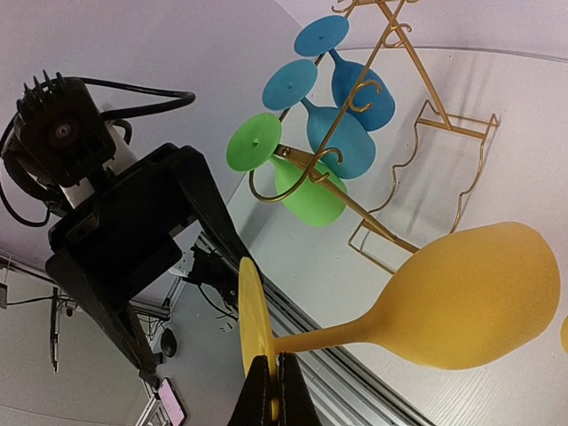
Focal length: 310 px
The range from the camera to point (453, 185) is 48.7 cm.
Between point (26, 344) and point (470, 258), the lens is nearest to point (470, 258).
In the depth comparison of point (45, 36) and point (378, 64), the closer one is point (45, 36).
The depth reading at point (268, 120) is 32.7 cm.
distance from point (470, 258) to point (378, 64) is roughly 77.7 cm
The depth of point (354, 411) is 43.5 cm.
